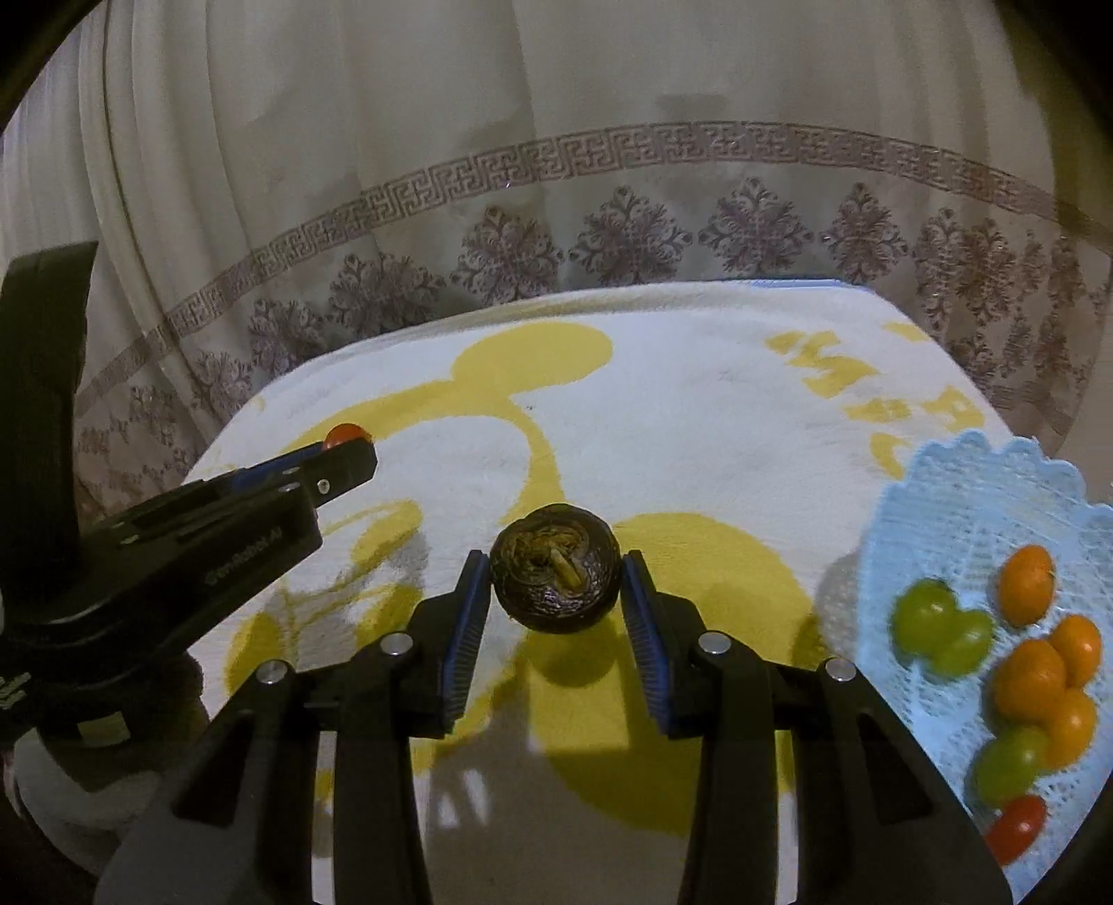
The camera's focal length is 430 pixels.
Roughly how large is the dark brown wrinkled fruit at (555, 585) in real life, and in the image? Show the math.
Actual size ≈ 3.8 cm
Endpoints: (555, 504), (555, 633)
Size in pixels = 633 − 504 = 129 px
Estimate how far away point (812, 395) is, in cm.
24.5
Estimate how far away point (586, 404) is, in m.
0.305
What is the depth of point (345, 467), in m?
0.149
